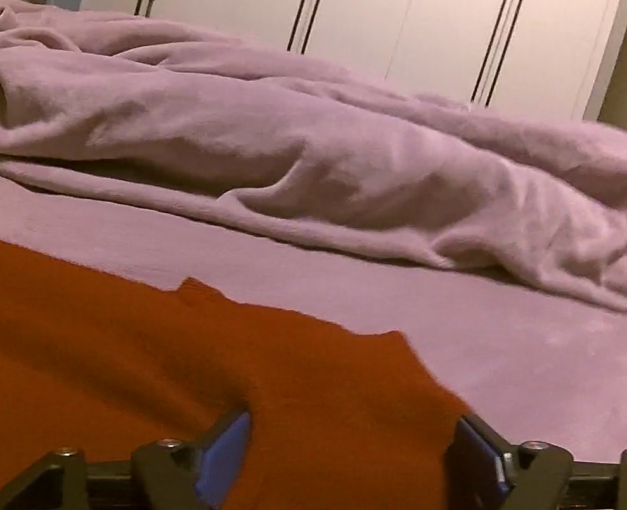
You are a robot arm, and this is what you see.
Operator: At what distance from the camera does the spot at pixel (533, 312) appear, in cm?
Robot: About 34.3 centimetres.
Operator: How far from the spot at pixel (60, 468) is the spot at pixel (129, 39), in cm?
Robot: The distance is about 77.9 centimetres.
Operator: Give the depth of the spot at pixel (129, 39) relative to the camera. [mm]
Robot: About 691 millimetres.
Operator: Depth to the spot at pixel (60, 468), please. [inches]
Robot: Close to 3.0 inches.
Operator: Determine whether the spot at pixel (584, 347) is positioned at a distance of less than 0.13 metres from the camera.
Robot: no
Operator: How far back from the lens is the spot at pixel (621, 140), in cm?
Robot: Looks like 50.4 centimetres.
